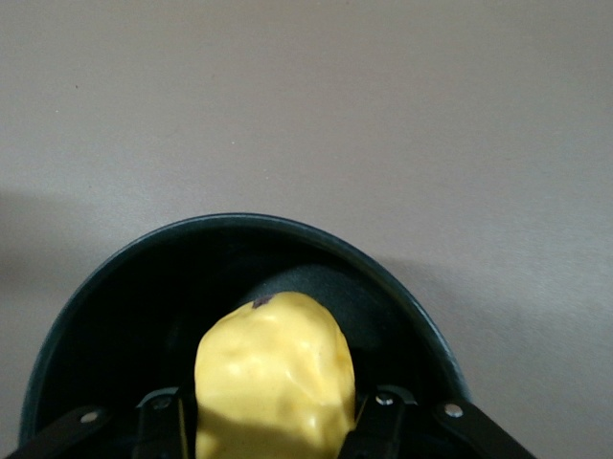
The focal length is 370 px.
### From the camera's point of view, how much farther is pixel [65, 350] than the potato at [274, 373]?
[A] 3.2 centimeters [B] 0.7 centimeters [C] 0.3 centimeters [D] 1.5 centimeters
A

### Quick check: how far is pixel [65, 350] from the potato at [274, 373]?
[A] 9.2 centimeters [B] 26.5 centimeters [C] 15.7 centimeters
A

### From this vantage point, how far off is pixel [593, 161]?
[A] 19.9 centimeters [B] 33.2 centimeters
A

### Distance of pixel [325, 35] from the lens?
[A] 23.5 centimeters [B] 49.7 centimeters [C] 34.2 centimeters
A

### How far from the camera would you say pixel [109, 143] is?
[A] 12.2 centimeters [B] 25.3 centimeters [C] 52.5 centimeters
B

